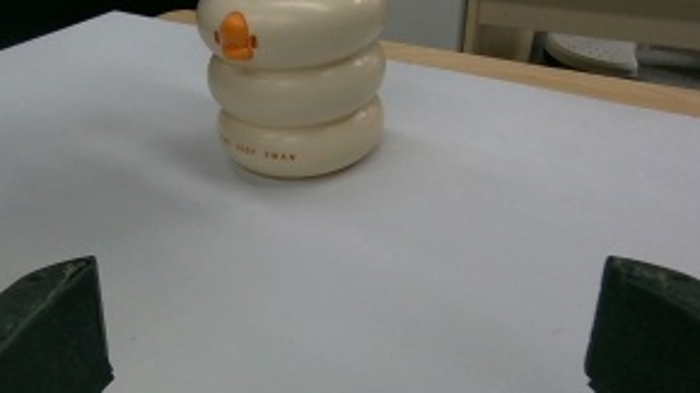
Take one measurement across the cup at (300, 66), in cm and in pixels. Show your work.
True size: about 9.6 cm
Endpoints: (208, 66), (385, 66)
Size in the image = 385 - 208 = 177 px
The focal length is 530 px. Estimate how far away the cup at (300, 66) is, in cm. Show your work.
Distance = focal length * true size / size in the image = 530 * 9.6 / 177 = 28.7 cm
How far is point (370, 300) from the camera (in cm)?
22.7
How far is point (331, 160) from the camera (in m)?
0.296
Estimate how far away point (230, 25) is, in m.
0.250
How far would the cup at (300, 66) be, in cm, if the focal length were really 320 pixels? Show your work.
Distance = focal length * true size / size in the image = 320 * 9.6 / 177 = 17.4 cm
